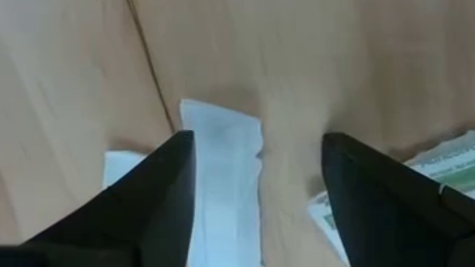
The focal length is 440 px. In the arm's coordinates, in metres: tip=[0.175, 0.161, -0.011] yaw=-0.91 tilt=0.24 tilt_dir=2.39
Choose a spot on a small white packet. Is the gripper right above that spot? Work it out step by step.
Small white packet: pixel (226, 224)
Spot straight below the gripper: (272, 157)
Offset right in the picture ≈ -0.011 m
Offset up in the picture ≈ -0.022 m
Picture right, in the arm's axes = (cos(yaw), sin(yaw)) = (cos(-0.91), sin(-0.91)) = (0.614, -0.790)
Picture up, in the arm's axes = (-sin(yaw), cos(yaw)) = (0.790, 0.614)
Move = offset right · picture right + offset up · picture up = -0.011 · (0.614, -0.790) + (-0.022) · (0.790, 0.614) = (-0.024, -0.005) m
New position = tip + move = (0.175, 0.161) + (-0.024, -0.005) = (0.151, 0.156) m
Distance to move = √((-0.024)² + (-0.005)²) = 0.025 m
Lined up (within 0.02 m)? 0.025 ≥ 0.02, so no
